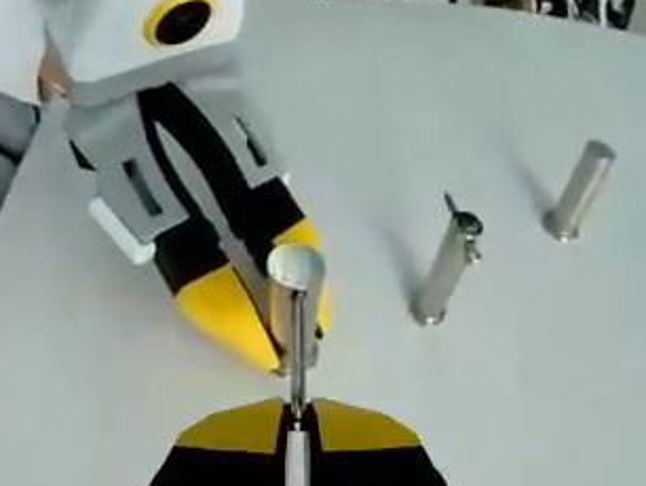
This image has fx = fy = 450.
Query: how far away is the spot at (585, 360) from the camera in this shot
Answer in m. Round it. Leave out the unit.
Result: 0.20
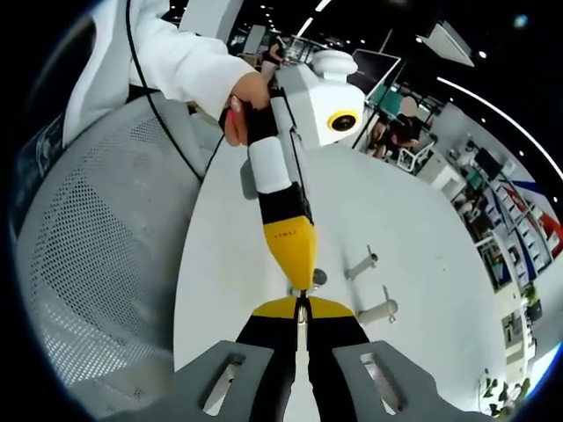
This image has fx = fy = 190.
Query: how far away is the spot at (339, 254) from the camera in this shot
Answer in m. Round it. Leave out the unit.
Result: 0.29
